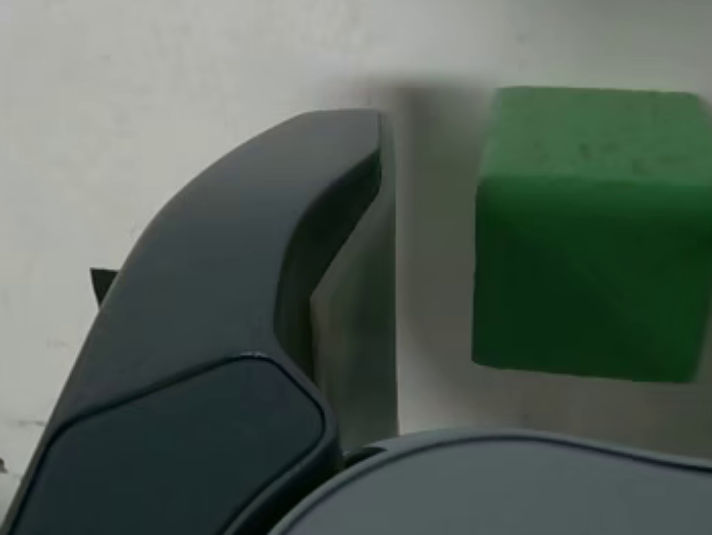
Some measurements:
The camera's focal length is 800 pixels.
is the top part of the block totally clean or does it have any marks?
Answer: it has some faint darker smudges on it.
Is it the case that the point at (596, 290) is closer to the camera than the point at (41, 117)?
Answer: yes
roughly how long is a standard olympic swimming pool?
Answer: 50 metres
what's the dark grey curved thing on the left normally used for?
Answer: it's a gripper finger, used for grabbing and holding things.
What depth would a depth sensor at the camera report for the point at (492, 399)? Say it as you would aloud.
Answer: nineteen centimetres
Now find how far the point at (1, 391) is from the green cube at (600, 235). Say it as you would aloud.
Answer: eighteen centimetres
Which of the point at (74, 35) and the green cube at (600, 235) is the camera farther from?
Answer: the point at (74, 35)
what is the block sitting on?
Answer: a whitish surface
